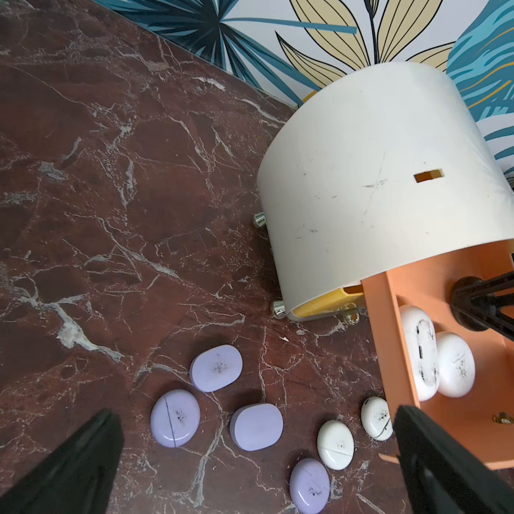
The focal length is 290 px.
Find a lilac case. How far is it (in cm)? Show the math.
Position in the image: (177, 413)
Endpoints: (150, 418), (199, 418)
Size in pixels = 199 − 150 = 49 px
True size ≈ 4.8 cm
Distance = focal length × true size / size in pixels = 290 × 4.8 / 49 = 28.4 cm
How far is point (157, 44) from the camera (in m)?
0.471
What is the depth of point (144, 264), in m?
0.349
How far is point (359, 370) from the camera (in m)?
0.425
